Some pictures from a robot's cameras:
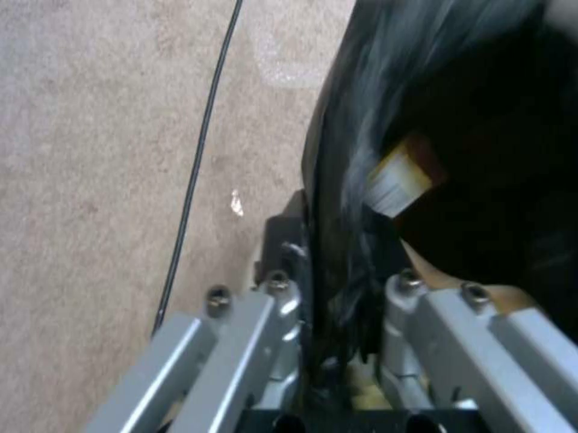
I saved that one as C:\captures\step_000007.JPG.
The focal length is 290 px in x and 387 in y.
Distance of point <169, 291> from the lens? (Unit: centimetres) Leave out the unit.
35.0
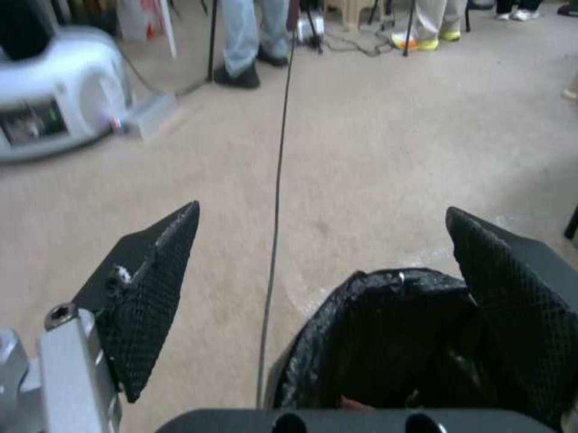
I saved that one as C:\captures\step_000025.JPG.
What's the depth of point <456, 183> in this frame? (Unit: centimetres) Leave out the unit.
82.2
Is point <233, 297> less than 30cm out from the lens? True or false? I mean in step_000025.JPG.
False
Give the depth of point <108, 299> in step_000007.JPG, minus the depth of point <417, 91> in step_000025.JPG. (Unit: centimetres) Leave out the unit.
-89.9
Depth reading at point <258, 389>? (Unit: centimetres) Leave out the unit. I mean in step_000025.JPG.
48.8
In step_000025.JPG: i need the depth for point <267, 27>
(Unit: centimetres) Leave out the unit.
142.1
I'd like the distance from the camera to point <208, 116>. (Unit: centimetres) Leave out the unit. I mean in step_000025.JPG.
115.9
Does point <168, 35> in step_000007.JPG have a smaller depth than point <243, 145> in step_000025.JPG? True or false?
True
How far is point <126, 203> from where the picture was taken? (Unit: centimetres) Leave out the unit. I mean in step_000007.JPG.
37.0
